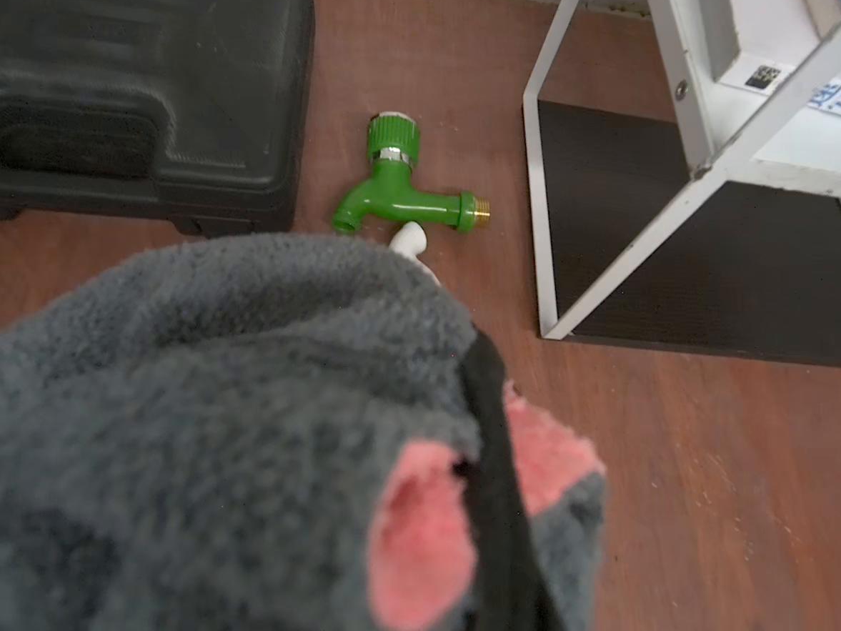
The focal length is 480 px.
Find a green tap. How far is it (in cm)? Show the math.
Location: (386, 197)
Edge pixels: (409, 117), (410, 220)
Size in the image = sqrt((410 - 409)^2 + (220 - 117)^2) = 103 px
True size: about 6.7 cm
Distance = focal length * true size / size in the image = 480 * 6.7 / 103 = 31.2 cm
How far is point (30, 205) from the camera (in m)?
0.273
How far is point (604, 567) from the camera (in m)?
0.276
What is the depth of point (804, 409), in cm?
34.3
